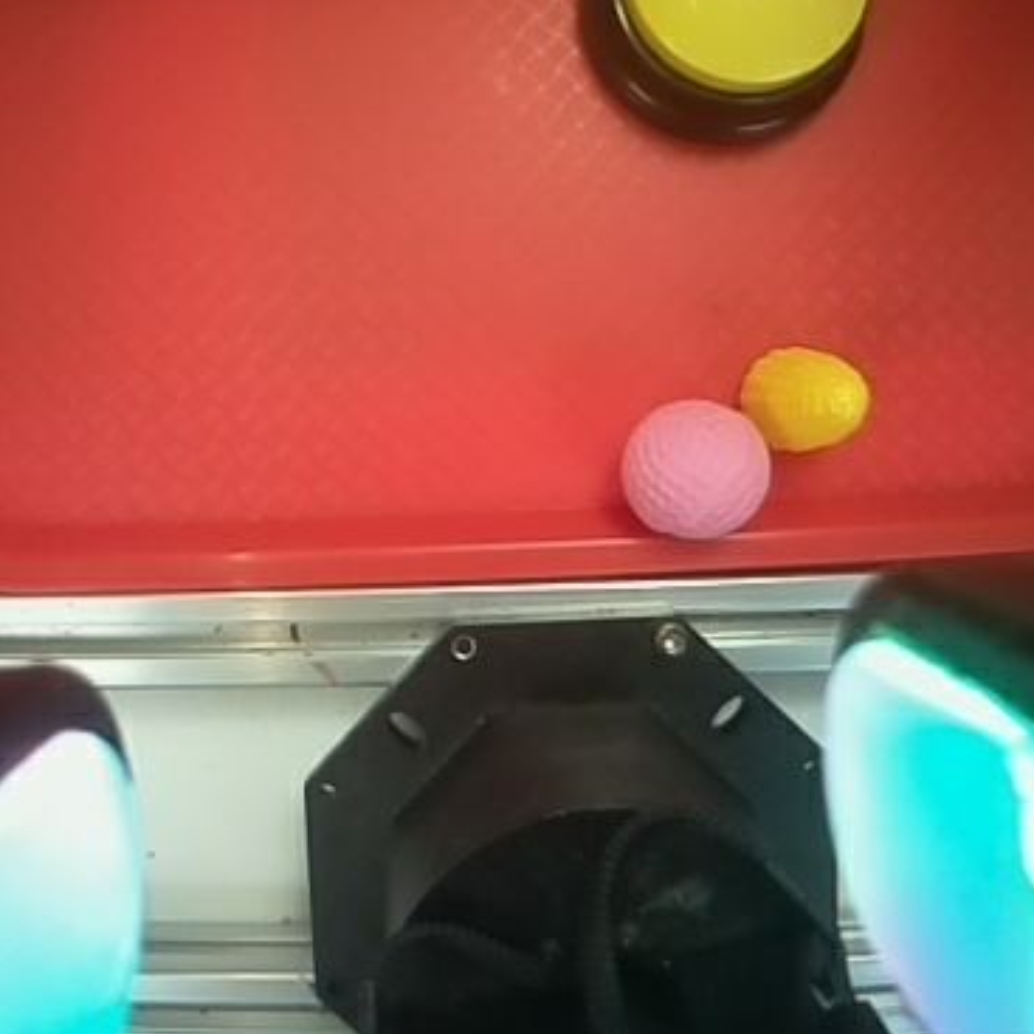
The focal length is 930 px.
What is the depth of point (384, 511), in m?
0.29
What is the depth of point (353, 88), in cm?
28.9
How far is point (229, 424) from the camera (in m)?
0.29
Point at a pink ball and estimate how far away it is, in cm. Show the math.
Location: (697, 457)
Endpoints: (624, 469), (770, 469)
Span in pixels = 770 - 624 = 146 px
Real span ≈ 4.1 cm
Distance = focal length · real span / span in pixels = 930 · 4.1 / 146 = 26.1 cm
